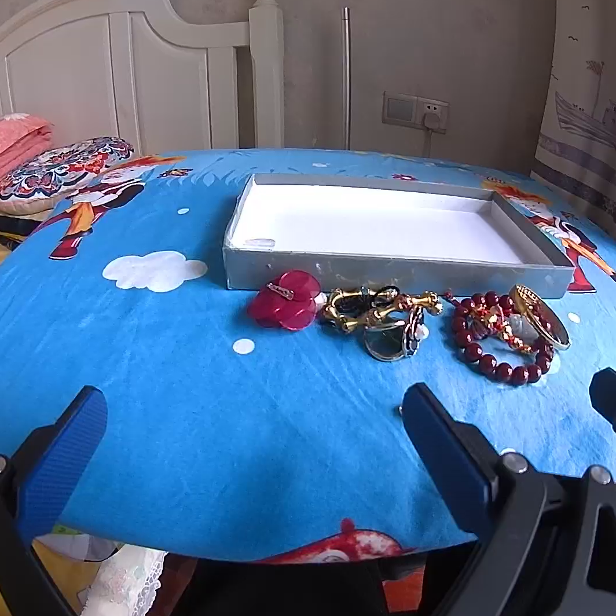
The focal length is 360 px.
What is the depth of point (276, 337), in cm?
21.7
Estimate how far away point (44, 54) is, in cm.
89.5
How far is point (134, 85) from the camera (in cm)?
90.8
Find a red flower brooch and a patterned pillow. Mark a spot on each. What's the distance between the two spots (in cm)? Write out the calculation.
Red flower brooch: pixel (283, 303), depth ≈ 21.1 cm
Patterned pillow: pixel (55, 173), depth ≈ 66.2 cm
Difference across the image ≈ 52.2 cm
Depth difference = 66.2 − 21.1 = 45.1 cm
Straight-line distance = √(difference across the image² + depth difference²) = √(52.2² + 45.1²) = 69.0 cm
